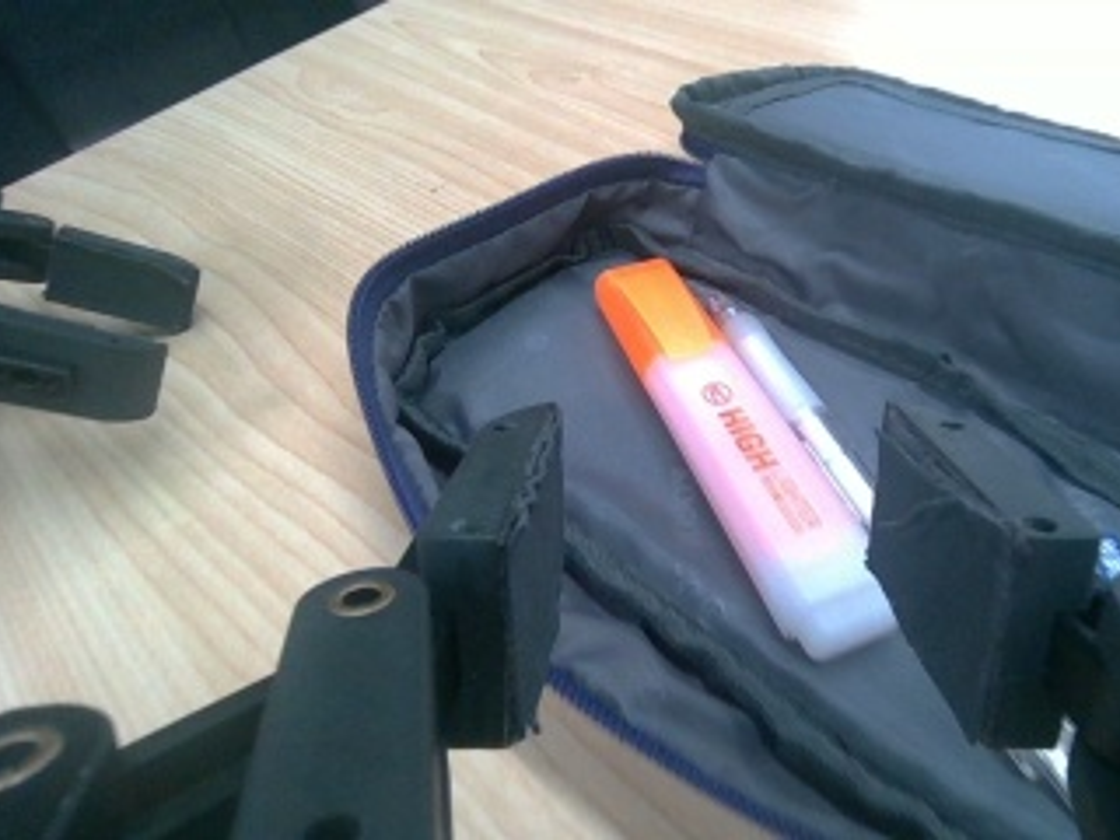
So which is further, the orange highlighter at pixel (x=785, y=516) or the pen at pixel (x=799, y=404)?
the pen

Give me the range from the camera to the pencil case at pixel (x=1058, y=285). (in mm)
177 millimeters

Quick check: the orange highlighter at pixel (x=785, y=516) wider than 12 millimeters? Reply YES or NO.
YES

